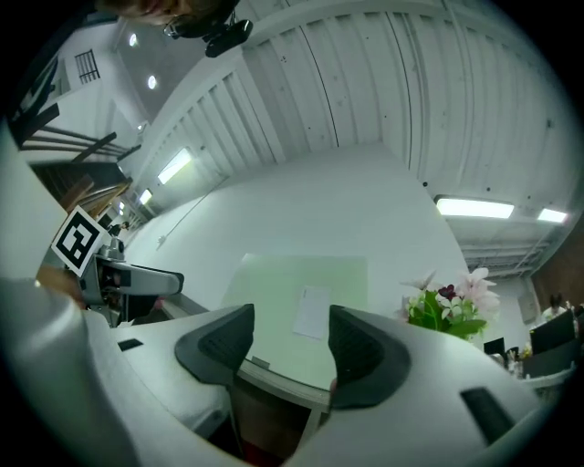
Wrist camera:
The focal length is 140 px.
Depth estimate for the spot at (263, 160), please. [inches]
Its depth is about 63.0 inches.
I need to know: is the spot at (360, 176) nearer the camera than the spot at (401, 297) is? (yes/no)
No
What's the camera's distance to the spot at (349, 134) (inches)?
Around 44.6 inches.
